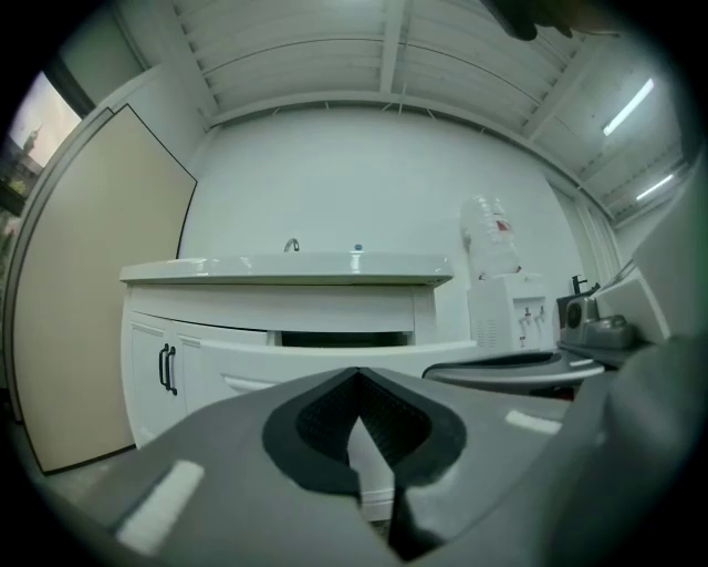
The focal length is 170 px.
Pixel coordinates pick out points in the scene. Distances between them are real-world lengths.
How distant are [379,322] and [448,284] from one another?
66.5 cm

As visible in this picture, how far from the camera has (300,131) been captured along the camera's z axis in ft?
3.68

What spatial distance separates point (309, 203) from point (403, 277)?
855 mm

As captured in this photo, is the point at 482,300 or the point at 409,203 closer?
the point at 482,300

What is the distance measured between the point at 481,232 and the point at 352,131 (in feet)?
4.24

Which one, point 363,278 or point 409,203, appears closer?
point 363,278

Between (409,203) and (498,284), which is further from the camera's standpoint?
(409,203)

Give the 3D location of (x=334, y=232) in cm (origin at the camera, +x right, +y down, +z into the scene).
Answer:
(-11.0, -27.5, 86.3)

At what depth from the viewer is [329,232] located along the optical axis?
0.86 meters

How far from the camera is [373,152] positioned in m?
1.05

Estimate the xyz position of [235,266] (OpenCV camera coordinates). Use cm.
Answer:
(-23.4, -3.3, 28.3)

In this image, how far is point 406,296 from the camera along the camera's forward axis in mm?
325

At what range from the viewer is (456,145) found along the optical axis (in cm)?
113.5

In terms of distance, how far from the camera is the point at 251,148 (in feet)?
3.51

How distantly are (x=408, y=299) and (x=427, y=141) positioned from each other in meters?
1.58

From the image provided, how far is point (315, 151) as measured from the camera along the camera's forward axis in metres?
1.04

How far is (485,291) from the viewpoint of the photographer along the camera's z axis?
0.65 m
